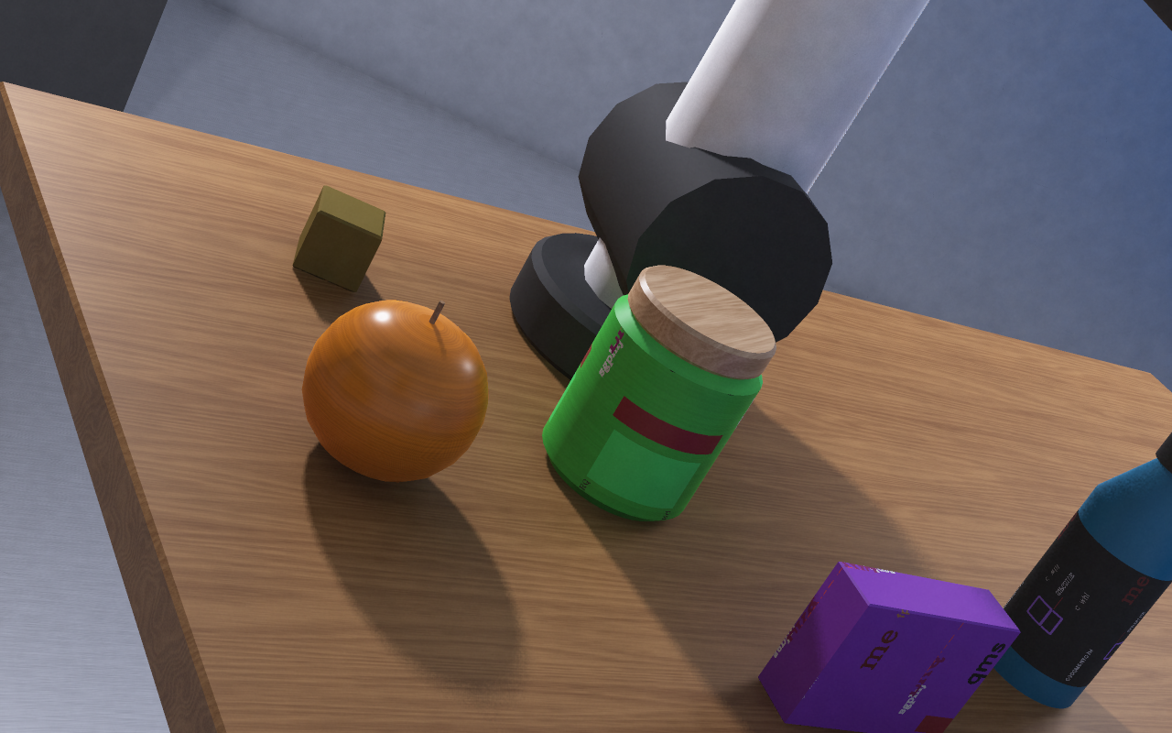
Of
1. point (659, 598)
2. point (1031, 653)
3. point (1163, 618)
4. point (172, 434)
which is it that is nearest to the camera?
point (172, 434)

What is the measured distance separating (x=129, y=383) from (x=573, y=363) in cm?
25.8

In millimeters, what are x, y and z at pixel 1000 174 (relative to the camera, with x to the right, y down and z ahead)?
(1013, -469, 3996)

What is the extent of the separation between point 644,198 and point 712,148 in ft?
0.139

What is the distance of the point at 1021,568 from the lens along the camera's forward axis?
0.927m

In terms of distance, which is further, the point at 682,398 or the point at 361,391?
the point at 682,398

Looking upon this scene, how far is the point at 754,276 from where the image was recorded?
829mm

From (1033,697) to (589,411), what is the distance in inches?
10.49

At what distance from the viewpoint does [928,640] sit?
67.6 cm

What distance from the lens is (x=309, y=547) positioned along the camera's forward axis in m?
0.620

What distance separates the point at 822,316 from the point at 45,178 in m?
0.552

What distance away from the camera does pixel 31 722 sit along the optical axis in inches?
66.03

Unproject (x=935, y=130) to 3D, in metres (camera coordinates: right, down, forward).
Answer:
(0.839, -0.567, 3.929)

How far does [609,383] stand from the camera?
0.731 metres

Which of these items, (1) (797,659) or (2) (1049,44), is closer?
(1) (797,659)

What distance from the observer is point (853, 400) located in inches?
40.10

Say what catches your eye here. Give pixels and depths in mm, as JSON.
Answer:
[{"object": "jar", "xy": [658, 394], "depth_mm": 720}]

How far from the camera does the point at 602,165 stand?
2.850ft
